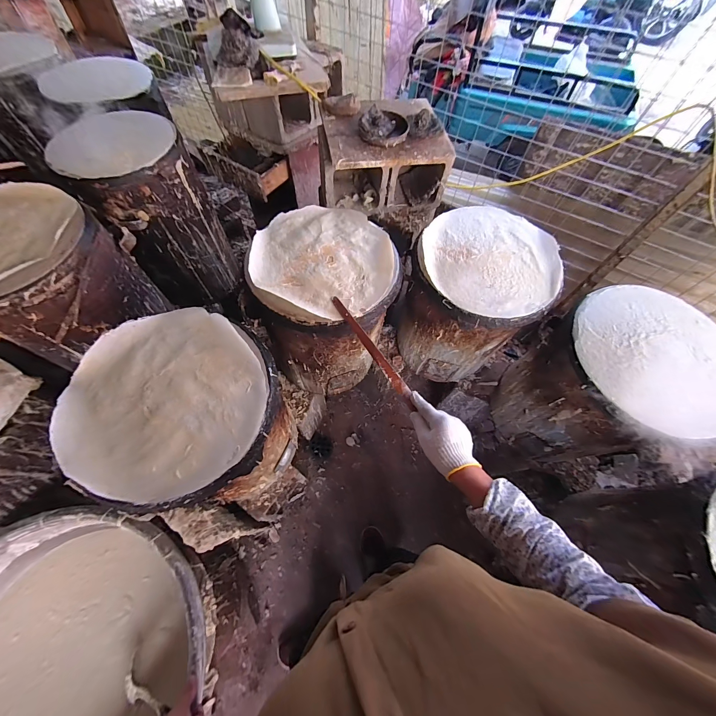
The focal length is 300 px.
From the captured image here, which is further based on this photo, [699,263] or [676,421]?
[699,263]

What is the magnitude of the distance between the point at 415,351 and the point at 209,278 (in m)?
0.92

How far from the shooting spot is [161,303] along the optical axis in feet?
3.47

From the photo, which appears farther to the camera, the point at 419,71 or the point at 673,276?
the point at 419,71

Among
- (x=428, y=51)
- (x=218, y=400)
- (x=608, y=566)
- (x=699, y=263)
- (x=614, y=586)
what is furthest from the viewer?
(x=428, y=51)

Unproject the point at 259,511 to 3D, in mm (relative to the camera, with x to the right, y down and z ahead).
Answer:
(-304, 474, 930)

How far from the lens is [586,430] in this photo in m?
0.77

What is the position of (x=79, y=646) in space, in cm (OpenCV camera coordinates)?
(-58.2, 60.3, 62.9)

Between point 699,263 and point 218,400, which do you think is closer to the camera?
point 218,400

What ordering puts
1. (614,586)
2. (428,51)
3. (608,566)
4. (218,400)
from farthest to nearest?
(428,51)
(608,566)
(218,400)
(614,586)

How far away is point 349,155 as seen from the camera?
2.653 feet

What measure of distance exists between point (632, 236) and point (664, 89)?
423mm

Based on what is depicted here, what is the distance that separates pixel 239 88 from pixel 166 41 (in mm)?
1464

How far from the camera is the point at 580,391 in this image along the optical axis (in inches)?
27.45

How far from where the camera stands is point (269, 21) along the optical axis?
96.7 cm

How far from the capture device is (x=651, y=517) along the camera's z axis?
25.72 inches

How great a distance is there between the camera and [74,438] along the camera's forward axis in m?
0.51

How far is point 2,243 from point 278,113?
865 millimetres

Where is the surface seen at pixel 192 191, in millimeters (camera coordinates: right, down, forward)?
(-581, -585, 1055)

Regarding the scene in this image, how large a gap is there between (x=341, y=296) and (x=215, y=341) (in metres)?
0.28

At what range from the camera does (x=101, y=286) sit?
813 mm

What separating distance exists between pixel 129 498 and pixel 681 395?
42.65 inches

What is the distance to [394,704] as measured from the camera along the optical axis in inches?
8.10
